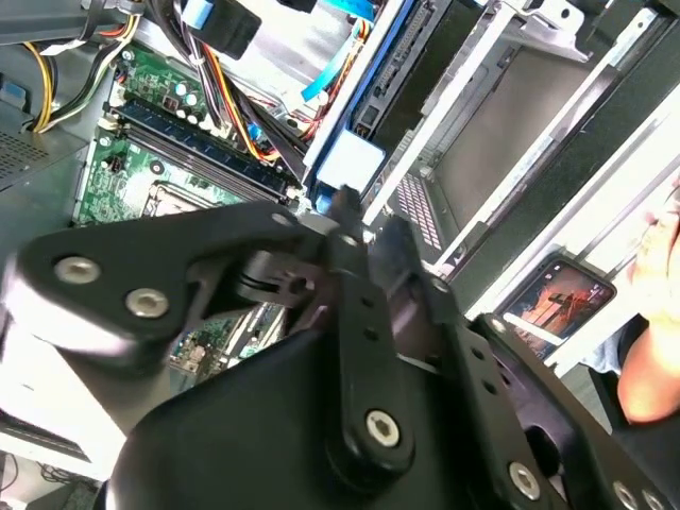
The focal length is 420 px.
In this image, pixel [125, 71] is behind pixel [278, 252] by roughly 193mm.
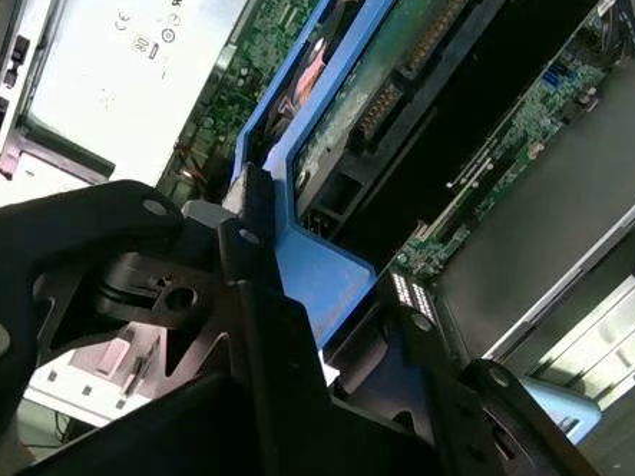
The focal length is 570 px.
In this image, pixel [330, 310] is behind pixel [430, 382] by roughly 32mm.
